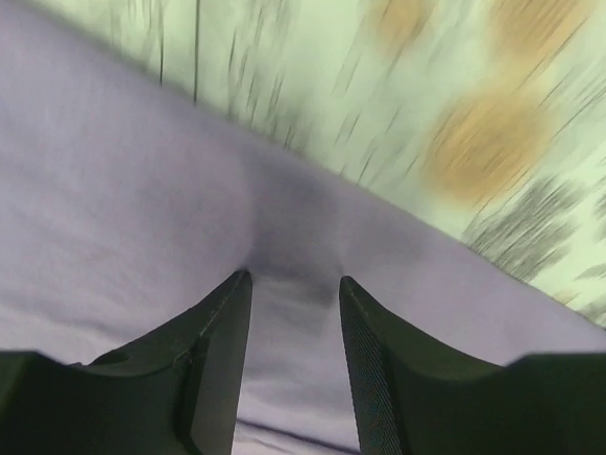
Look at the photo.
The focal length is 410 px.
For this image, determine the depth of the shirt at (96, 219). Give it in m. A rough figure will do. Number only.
0.13
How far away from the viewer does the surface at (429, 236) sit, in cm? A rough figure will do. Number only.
15
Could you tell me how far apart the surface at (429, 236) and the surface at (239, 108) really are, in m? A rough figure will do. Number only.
0.08
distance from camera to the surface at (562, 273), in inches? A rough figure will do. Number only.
7
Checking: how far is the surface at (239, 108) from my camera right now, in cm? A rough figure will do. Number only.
12
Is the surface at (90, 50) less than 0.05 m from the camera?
no
